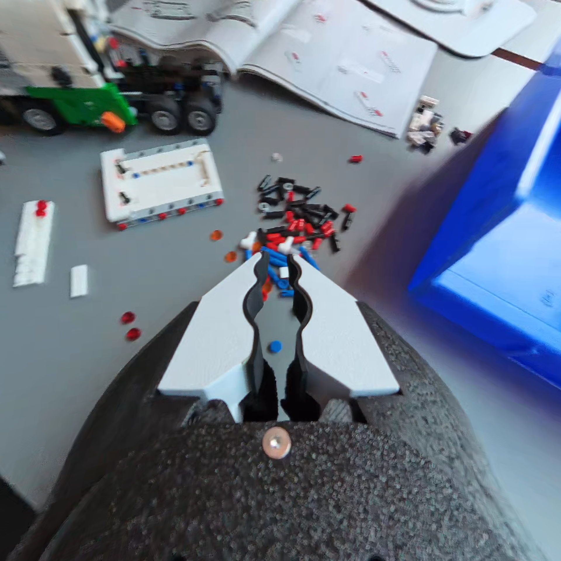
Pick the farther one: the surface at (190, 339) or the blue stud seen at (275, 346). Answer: The blue stud seen at (275, 346)
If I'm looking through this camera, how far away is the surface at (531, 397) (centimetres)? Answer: 16.1 centimetres
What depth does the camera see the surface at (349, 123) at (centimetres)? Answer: 24.5 centimetres
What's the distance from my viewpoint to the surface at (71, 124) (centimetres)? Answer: 23.2 centimetres
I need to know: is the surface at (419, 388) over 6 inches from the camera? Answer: No
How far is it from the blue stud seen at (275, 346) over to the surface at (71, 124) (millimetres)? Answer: 293 millimetres
